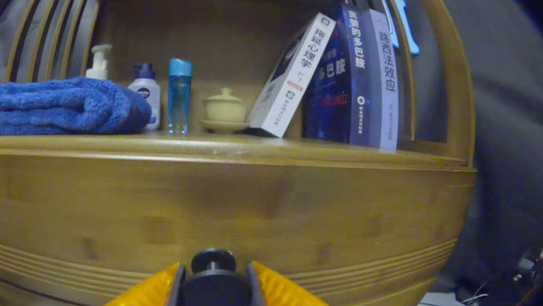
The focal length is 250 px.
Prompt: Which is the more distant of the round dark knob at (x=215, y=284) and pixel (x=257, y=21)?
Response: pixel (x=257, y=21)

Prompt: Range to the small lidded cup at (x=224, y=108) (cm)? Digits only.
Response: 39.0

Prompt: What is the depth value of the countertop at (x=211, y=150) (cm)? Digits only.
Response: 14.3

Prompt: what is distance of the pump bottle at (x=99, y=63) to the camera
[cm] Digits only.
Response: 35.0

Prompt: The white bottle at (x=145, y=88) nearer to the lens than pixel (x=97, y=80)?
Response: No

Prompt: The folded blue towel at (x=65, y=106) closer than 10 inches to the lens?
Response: Yes

